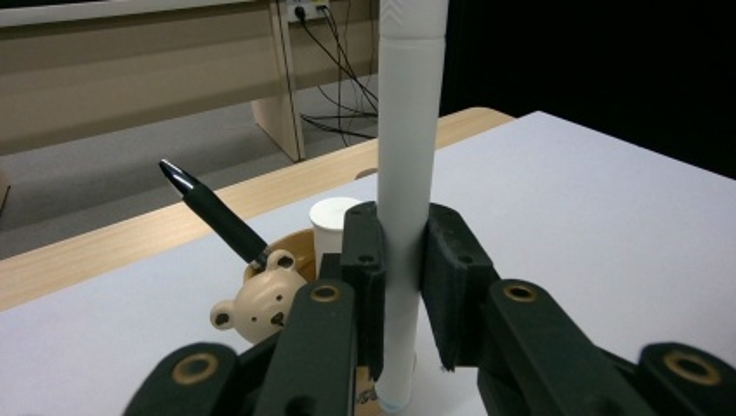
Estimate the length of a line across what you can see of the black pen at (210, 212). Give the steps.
Actual size: about 1.1 cm
Opposite edges: (203, 221), (222, 201)
Apparent size = sqrt((222 - 203)^2 + (221 - 201)^2) = 28 px
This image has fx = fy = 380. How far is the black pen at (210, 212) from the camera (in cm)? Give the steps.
Depth = focal length * actual size / apparent size = 380 * 1.1 / 28 = 14.9 cm
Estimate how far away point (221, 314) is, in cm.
12.9
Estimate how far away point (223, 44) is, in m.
1.40
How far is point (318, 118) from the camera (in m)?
2.21
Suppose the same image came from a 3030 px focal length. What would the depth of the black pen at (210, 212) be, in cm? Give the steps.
Depth = focal length * actual size / apparent size = 3030 * 1.1 / 28 = 119.0 cm
